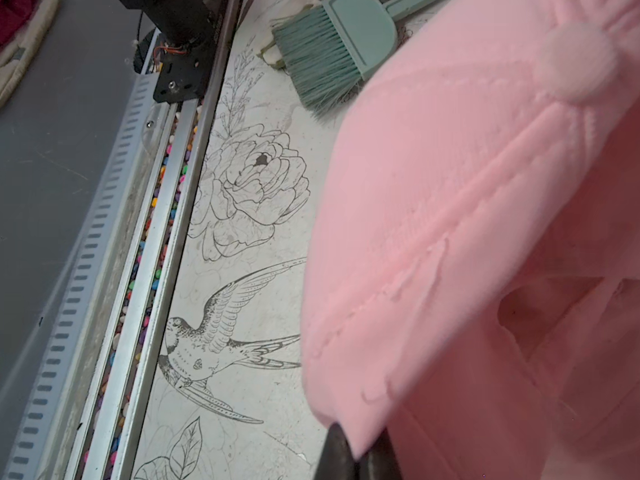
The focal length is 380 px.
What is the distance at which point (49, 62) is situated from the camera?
623 millimetres

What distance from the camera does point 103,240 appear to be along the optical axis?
16.89 inches

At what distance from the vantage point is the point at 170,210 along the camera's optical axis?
0.41m

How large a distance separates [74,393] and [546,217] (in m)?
0.42

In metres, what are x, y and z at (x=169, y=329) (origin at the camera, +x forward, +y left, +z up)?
(0.358, 0.133, -0.074)

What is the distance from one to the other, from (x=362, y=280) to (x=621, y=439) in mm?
154

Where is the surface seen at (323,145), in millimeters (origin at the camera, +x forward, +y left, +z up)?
(366, -5, 85)

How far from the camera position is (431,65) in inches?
3.28

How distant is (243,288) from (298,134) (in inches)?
5.94

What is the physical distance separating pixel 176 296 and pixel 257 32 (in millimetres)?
307

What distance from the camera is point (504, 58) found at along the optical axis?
2.87 inches

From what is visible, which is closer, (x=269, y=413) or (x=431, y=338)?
(x=431, y=338)

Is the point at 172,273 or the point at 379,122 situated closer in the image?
the point at 379,122

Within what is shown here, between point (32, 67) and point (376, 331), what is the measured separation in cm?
76.9

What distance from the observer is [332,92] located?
0.36m

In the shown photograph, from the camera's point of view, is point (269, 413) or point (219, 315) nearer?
point (269, 413)

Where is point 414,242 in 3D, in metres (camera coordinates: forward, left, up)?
(0.074, -0.019, 0.000)

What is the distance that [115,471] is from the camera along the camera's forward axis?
1.075ft

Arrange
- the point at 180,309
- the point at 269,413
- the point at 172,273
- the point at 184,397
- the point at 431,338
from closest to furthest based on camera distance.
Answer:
the point at 431,338, the point at 269,413, the point at 184,397, the point at 180,309, the point at 172,273

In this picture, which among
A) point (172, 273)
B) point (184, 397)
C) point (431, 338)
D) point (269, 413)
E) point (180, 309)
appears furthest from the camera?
point (172, 273)

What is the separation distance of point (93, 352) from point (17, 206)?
0.25 meters

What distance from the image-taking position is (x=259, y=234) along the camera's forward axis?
1.171 ft

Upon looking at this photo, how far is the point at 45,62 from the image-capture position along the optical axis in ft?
2.05
